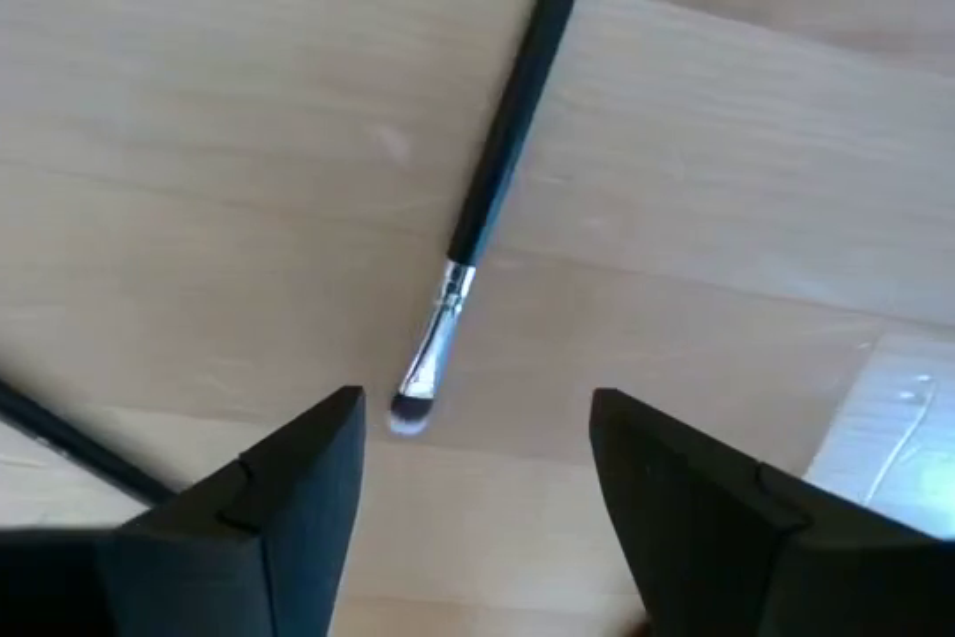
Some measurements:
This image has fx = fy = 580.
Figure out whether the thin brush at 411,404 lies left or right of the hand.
left
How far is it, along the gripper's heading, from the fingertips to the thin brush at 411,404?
1.1 cm
